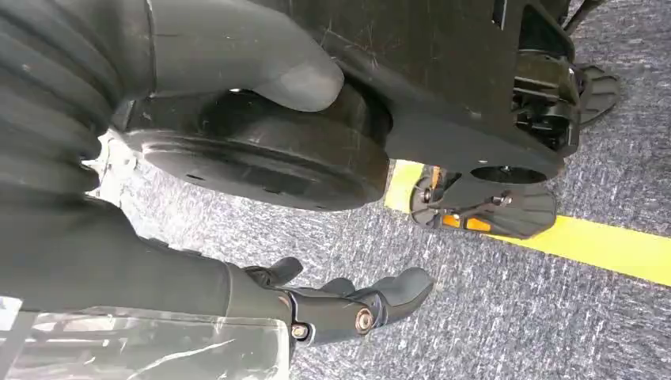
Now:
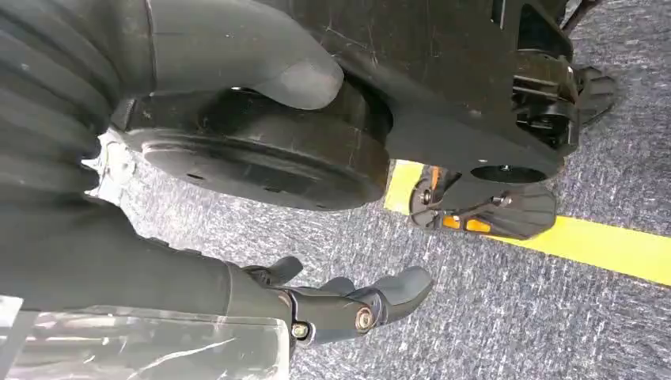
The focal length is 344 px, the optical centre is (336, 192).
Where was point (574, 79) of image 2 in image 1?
[575, 80]
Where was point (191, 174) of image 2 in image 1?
[191, 175]
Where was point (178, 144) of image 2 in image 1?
[177, 145]
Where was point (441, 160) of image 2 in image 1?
[441, 161]
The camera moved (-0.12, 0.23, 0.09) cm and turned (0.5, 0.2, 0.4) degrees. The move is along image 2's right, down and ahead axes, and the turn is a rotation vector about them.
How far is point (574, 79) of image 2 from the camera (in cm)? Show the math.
Same point in image 1: (575, 80)
Lens distortion: small
Corrected for the turn = (575, 80) rotated by (-0.5, -0.2, -0.4) degrees = (572, 82)
Parallax in y = 82 − 79 = 3 px, too small to triangulate
Estimated depth ≈ 29.6 cm
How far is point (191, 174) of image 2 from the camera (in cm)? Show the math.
Same point in image 1: (191, 175)
Lens distortion: small
Corrected for the turn = (191, 175) rotated by (-0.5, -0.2, -0.4) degrees = (190, 179)
Parallax in y = 179 − 174 = 5 px, too small to triangulate
Estimated depth ≈ 17.2 cm
